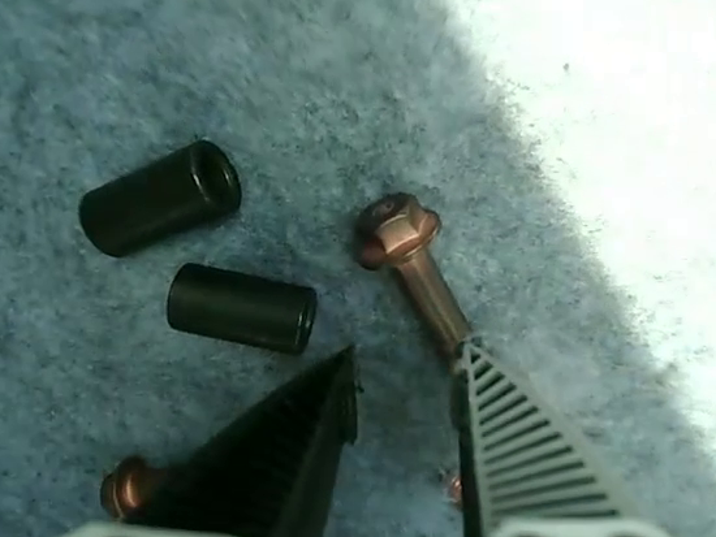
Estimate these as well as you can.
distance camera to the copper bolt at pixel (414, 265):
137 millimetres
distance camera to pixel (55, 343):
174 millimetres
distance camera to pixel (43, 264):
163 millimetres
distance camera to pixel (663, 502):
166 millimetres
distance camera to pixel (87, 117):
143 millimetres
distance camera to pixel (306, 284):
153 millimetres
